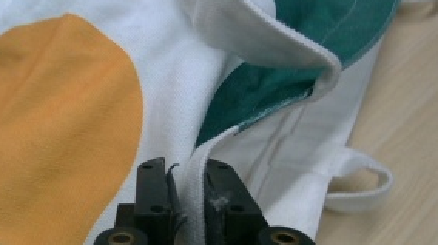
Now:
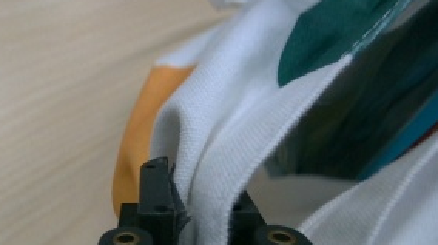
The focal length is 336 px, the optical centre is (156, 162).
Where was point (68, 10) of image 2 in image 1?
out of view
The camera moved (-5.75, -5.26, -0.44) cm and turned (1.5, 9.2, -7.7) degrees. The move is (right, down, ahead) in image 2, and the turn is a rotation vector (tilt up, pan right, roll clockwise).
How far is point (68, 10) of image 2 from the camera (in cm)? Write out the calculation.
Match in image 1: out of view, so can't triangulate
Depth by eye ≈ 34.7 cm
